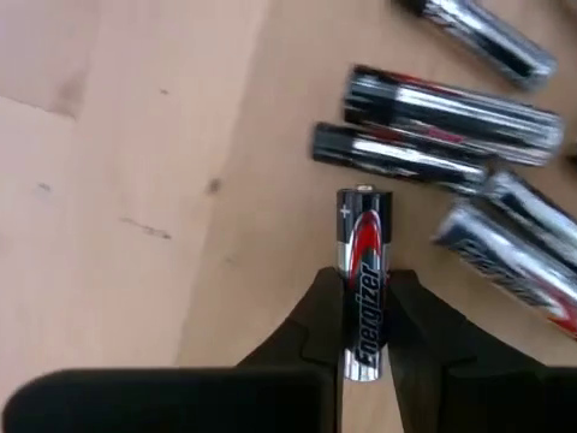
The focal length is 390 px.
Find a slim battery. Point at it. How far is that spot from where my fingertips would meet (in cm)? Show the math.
Where the fingertips would meet: at (372, 288), depth ~ 11.0 cm
Slim battery: at (518, 266), depth ~ 8.7 cm
Forward = object depth - fingertip depth = 8.7 - 11.0 = -2.3 cm
Right of the fingertips ~ 3.1 cm
Down from the fingertips ~ -0.9 cm
Straight-line distance = sqrt(forward**2 + right**2 + down**2) = sqrt((-2.3)**2 + 3.1**2 + (-0.9)**2) = 4.0 cm
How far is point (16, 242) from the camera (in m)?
0.112
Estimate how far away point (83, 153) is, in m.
0.104
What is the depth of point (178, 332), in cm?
11.0
